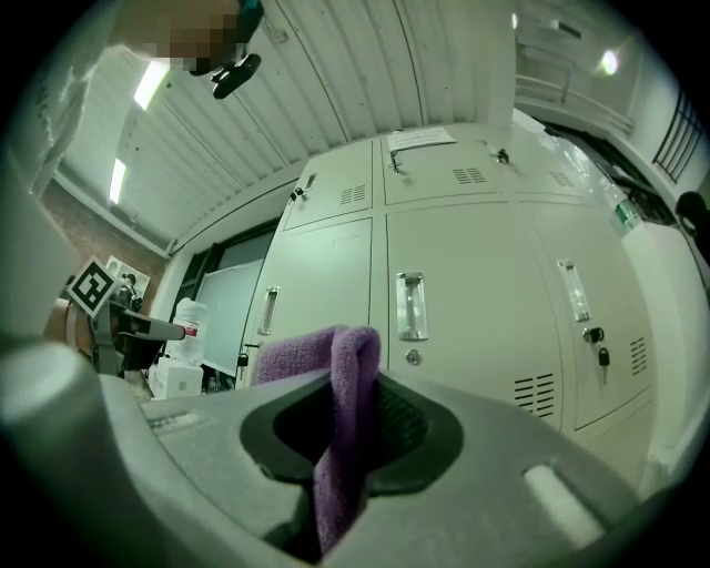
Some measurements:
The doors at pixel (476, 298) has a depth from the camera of 0.218 m.
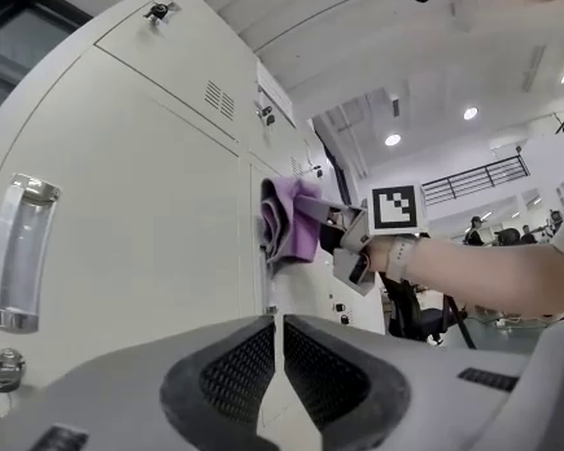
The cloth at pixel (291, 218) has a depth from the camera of 0.286 m.
